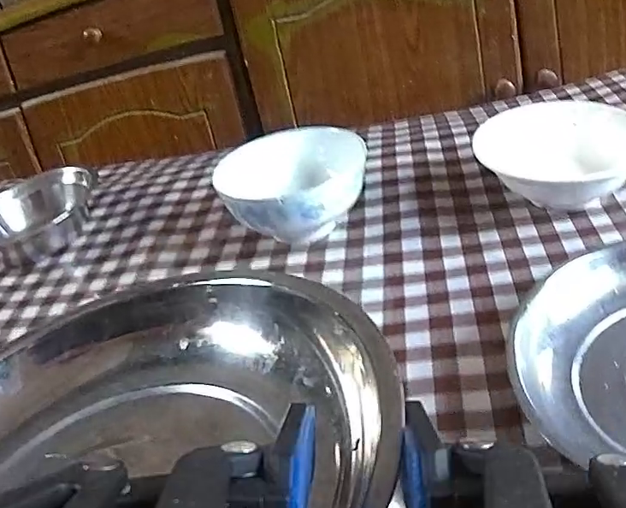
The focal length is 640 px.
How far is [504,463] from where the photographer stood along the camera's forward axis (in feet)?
0.28

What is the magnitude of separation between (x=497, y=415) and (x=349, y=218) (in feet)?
0.86

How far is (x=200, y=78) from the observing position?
0.88m

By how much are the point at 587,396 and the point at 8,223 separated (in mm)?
606

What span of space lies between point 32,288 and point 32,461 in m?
0.42

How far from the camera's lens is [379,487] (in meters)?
0.12

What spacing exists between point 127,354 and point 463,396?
0.20 metres

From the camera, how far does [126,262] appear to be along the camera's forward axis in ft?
1.85

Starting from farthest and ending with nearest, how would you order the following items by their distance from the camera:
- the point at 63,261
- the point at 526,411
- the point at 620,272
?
1. the point at 63,261
2. the point at 620,272
3. the point at 526,411

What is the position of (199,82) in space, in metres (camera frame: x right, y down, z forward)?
(-0.164, -0.245, 0.881)

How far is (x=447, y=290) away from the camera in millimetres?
432

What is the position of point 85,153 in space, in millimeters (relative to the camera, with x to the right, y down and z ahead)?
(-363, -160, 964)

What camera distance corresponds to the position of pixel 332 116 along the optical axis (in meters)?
0.87

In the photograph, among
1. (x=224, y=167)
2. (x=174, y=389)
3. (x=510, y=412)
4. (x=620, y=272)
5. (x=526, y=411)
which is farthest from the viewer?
(x=224, y=167)

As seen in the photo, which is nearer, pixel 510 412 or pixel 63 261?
pixel 510 412

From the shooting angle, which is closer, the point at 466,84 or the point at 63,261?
the point at 63,261

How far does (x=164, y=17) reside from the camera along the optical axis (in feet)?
2.74

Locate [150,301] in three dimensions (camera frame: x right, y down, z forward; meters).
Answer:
(-0.056, 0.016, 0.212)

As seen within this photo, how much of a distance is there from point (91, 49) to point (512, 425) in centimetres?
81.2

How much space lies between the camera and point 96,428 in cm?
19.6

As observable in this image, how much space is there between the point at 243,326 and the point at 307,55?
69.0 cm

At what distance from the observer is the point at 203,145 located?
36.78 inches

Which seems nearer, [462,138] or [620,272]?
[620,272]
